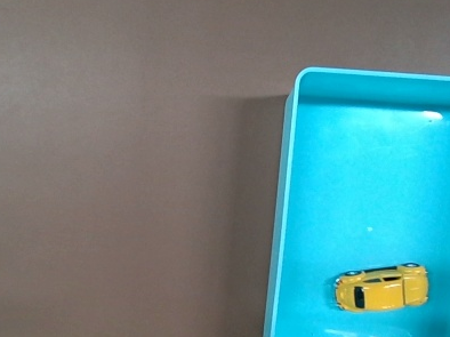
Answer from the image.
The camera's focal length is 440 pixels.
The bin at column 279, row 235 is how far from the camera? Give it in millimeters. 443 mm
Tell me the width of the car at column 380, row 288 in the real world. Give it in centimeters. 4.6 cm
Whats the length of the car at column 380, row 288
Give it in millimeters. 105 mm
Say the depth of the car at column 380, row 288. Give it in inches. 19.3 in
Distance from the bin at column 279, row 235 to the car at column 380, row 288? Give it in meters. 0.145 m
